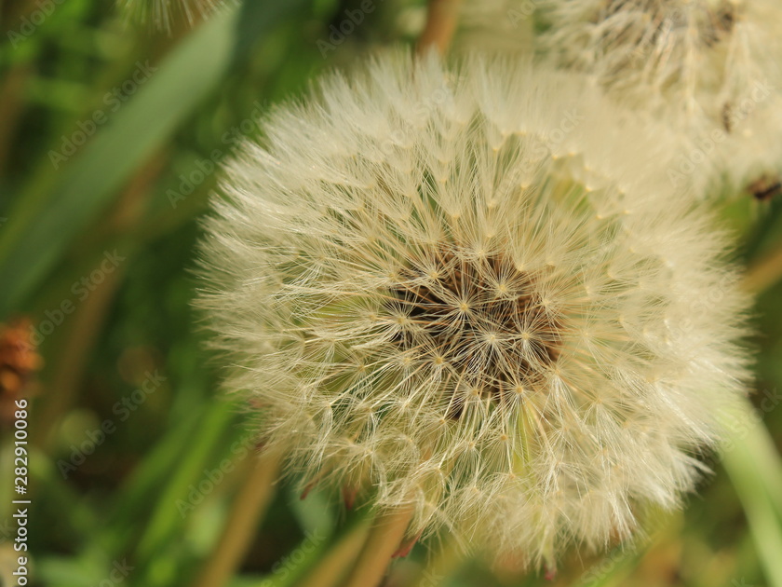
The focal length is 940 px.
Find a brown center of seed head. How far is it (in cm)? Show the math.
Pixel: (478, 321)
Opposite edges: (394, 284), (558, 357)
Apparent span = sqrt((558 - 394)^2 + (357 - 284)^2) = 180 px
Actual span ≈ 1.4 cm
Distance = focal length * actual span / apparent span = 940 * 1.4 / 180 = 7.3 cm
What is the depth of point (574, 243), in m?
0.08
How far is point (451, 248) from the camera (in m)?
0.07
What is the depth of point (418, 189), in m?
0.08
